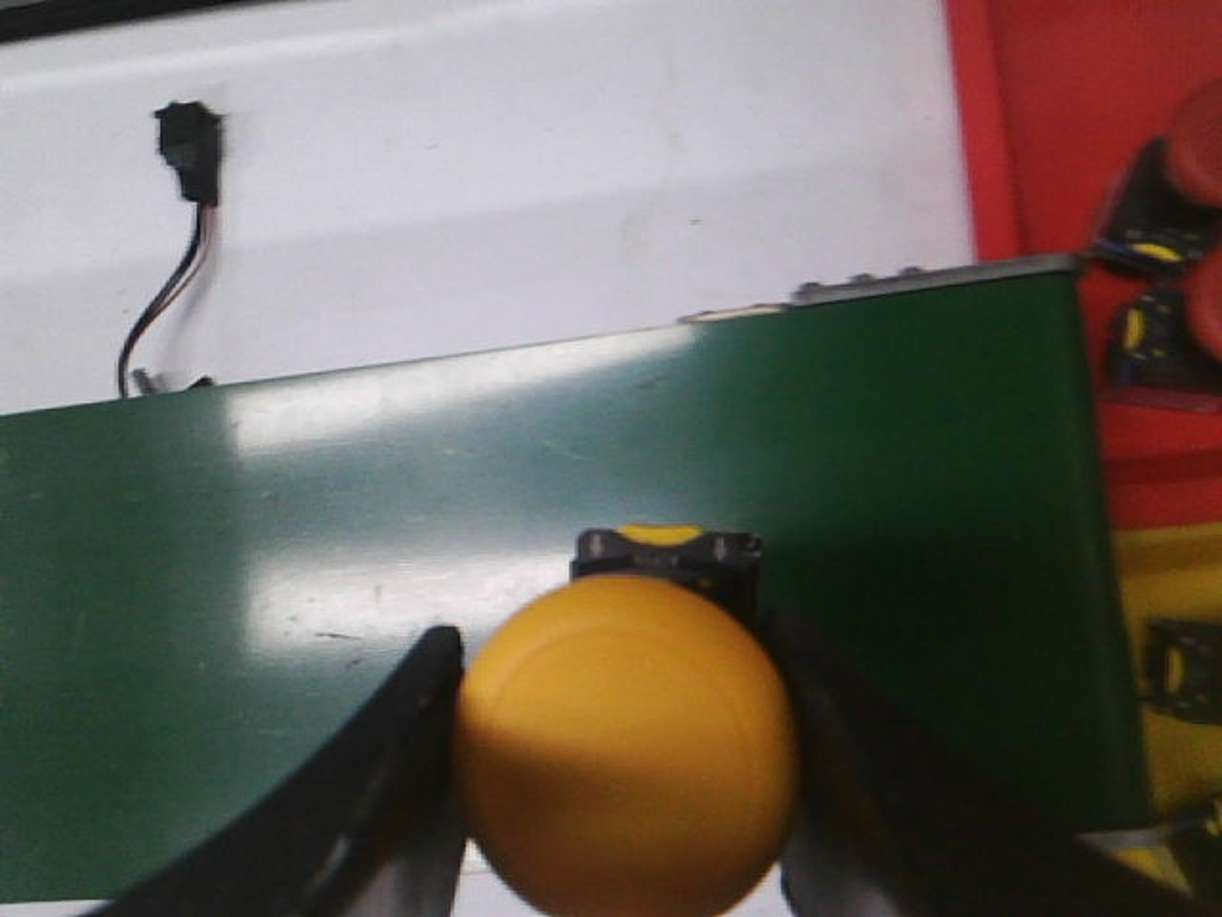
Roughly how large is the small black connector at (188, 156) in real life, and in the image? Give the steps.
Physical span ~ 3.7 cm
Endpoints: (188, 104), (188, 199)
Span in the image = 199 - 104 = 95 px
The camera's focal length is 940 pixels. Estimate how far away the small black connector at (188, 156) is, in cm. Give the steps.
Depth = focal length * physical span / span in the image = 940 * 3.7 / 95 = 36.6 cm
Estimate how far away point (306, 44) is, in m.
0.39
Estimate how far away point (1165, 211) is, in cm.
27.4
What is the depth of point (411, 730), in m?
0.09
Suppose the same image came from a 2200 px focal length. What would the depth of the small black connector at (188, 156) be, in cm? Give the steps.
Depth = focal length * physical span / span in the image = 2200 * 3.7 / 95 = 85.7 cm
